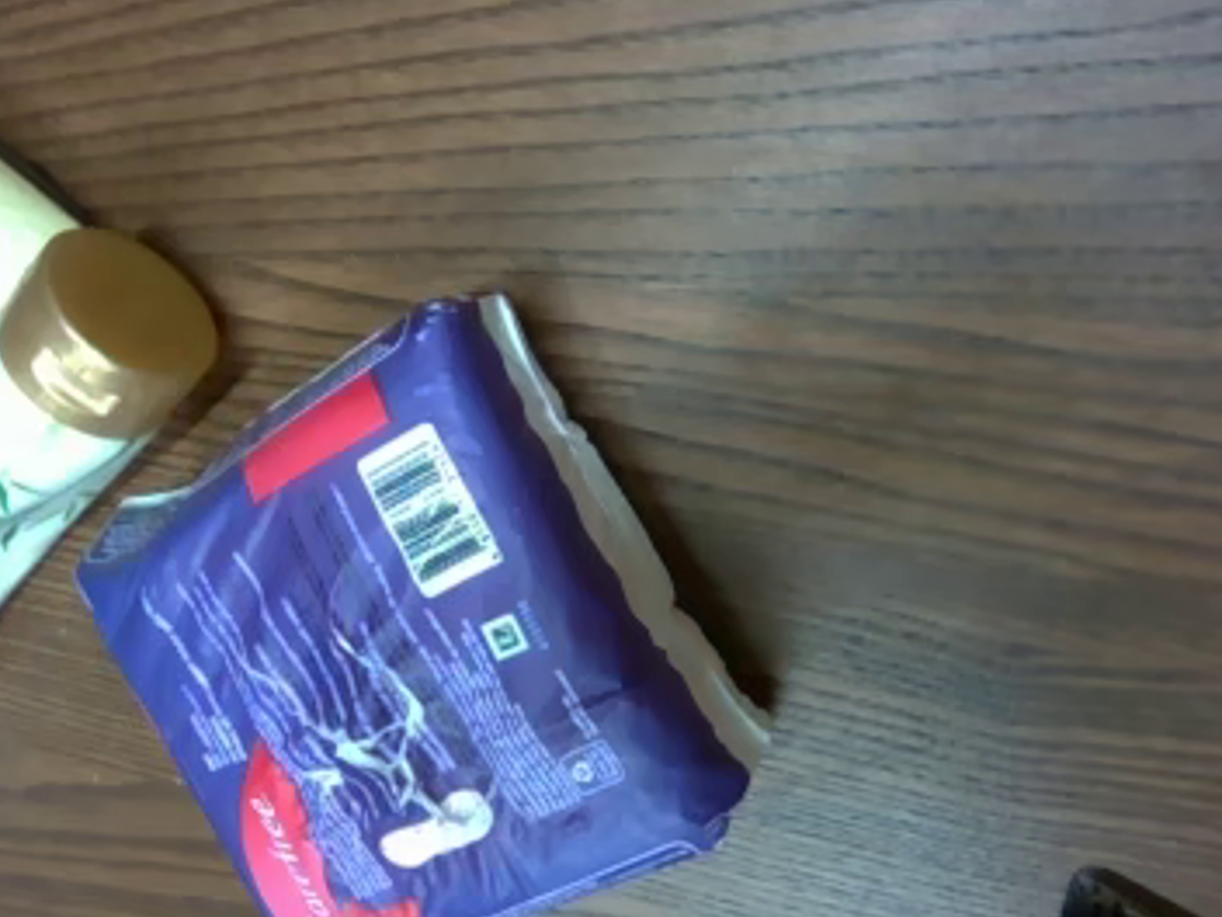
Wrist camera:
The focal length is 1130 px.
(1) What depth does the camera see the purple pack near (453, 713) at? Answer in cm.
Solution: 24.1 centimetres
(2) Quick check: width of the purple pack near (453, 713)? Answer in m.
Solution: 0.125 metres
